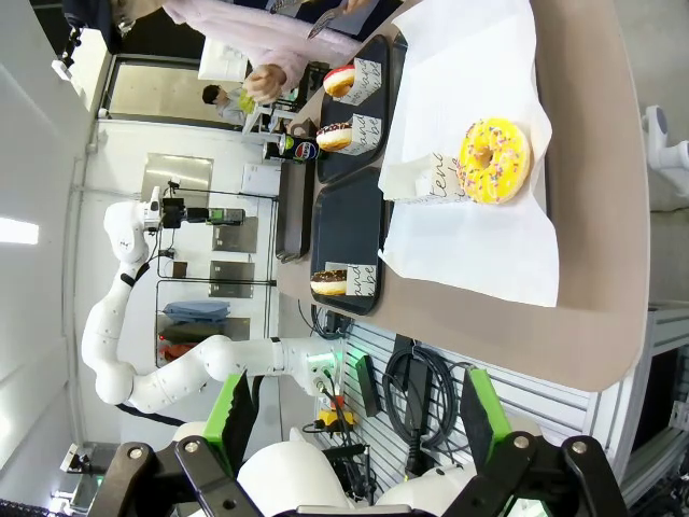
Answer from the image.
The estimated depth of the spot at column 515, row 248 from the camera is 343 mm.
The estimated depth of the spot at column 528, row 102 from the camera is 318 mm.
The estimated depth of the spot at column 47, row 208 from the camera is 2870 mm.
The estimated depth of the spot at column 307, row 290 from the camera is 989 mm.
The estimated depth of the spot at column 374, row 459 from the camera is 911 mm.
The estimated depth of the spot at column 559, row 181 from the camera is 329 mm.
